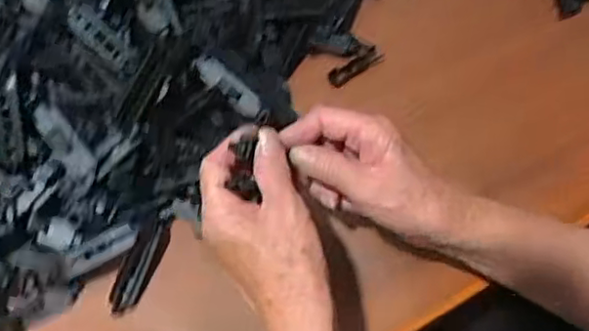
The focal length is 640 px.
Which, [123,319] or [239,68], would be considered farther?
[239,68]

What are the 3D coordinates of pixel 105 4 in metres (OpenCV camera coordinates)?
(-0.140, -0.120, 0.476)

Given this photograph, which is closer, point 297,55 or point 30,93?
point 30,93

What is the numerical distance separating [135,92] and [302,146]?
0.457 ft

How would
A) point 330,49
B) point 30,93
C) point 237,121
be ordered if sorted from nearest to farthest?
point 30,93 → point 237,121 → point 330,49

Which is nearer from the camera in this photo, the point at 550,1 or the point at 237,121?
the point at 237,121

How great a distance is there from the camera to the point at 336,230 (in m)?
0.501

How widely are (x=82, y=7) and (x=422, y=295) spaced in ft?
1.081

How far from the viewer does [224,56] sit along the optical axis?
528 millimetres

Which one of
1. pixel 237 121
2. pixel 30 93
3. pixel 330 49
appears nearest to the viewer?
pixel 30 93

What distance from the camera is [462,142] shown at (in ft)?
1.847

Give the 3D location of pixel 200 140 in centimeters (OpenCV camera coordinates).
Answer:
(-7.2, -2.0, 49.2)

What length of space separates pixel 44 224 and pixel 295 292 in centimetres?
19.9

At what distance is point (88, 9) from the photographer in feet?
1.538

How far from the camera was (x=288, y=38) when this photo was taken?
1.859 feet

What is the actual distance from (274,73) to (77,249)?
213 millimetres

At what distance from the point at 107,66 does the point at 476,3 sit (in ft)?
1.216

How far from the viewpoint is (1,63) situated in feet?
1.442

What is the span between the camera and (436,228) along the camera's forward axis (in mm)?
402

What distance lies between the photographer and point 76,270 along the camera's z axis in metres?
0.459

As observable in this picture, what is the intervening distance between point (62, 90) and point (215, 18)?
5.66 inches

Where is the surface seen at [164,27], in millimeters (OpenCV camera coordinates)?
(-101, -107, 495)

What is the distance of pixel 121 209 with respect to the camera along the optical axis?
0.484 metres
